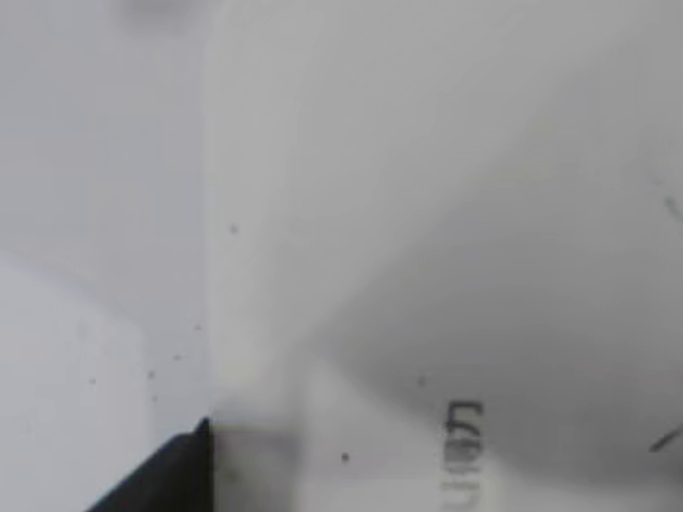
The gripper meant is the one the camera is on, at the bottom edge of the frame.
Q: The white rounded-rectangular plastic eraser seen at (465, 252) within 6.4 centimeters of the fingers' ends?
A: yes
